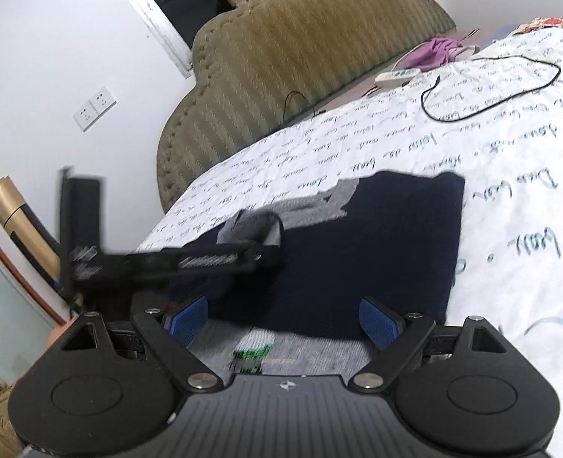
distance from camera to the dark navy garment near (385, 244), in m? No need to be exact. That's 0.20m.
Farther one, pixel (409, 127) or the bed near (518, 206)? My answer is pixel (409, 127).
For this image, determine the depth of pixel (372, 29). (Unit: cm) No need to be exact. 111cm or so.
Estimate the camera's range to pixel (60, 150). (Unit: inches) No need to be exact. The depth is 33in.
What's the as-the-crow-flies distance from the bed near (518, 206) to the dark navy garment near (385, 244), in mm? About 112mm, straight-line.
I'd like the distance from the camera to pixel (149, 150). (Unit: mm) About 967mm.
